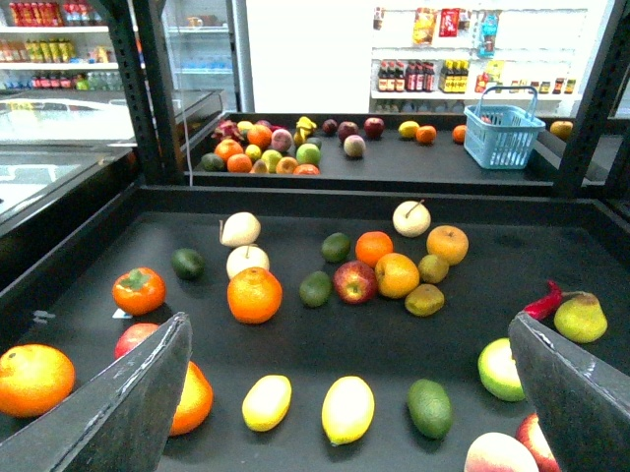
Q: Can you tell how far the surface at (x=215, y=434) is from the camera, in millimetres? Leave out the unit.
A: 521
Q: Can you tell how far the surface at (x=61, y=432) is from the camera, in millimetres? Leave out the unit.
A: 63
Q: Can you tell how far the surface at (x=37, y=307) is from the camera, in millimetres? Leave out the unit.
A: 706
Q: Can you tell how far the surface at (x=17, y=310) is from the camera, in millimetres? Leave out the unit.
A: 662
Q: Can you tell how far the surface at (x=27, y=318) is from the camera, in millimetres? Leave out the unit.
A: 682
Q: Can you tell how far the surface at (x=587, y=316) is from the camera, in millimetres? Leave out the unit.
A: 635
